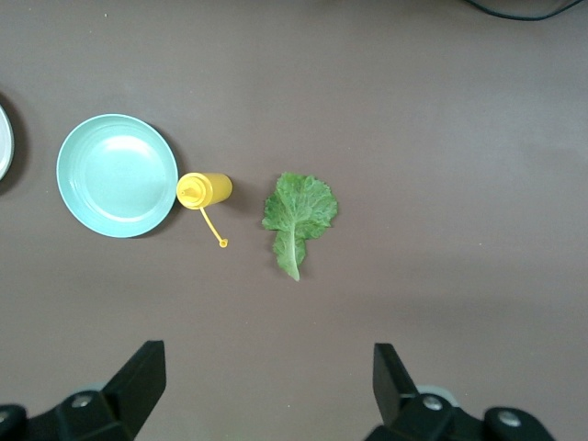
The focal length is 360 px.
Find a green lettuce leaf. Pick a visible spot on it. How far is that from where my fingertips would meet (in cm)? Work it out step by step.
Where the fingertips would meet: pixel (273, 351), depth ≈ 16.4 cm
Green lettuce leaf: pixel (299, 216), depth ≈ 58.1 cm
Forward = object depth - fingertip depth = 58.1 - 16.4 = 41.7 cm
Right of the fingertips ≈ 1.5 cm
Down from the fingertips ≈ -6.9 cm
Total distance = sqrt(forward^2 + right^2 + down^2) = sqrt(41.7^2 + 1.5^2 + (-6.9)^2) = 42.3 cm
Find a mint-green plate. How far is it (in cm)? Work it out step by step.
Position in the image: (116, 175)
Edges: (117, 114), (117, 237)
Apparent span = 237 - 114 = 123 px
True span ≈ 19.9 cm
Distance from the camera = focal length * true span / apparent span = 360 * 19.9 / 123 = 58.2 cm
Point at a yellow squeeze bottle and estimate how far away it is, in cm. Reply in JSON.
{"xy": [204, 190], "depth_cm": 44.8}
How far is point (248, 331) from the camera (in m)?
0.635
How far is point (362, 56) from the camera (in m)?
0.560
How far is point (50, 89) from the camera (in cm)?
57.7
